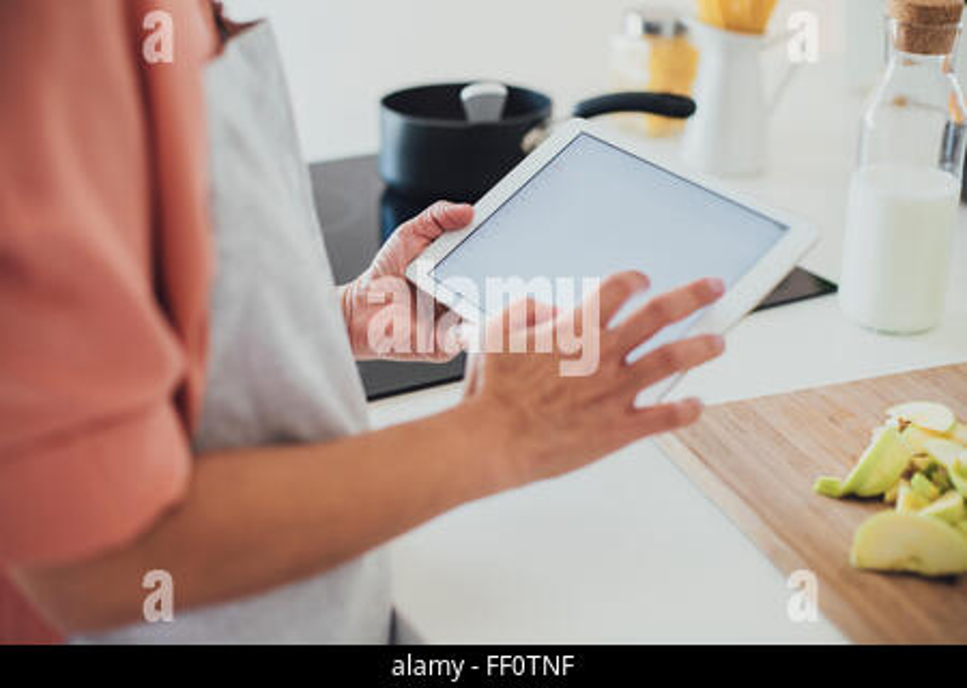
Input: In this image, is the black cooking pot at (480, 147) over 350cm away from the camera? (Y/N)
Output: N
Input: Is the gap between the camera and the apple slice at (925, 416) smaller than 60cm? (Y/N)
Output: N
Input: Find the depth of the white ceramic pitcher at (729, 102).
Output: ~167.5cm
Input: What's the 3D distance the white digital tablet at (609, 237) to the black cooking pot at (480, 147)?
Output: ~44.8cm
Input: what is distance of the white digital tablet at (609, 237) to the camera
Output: ~112.7cm
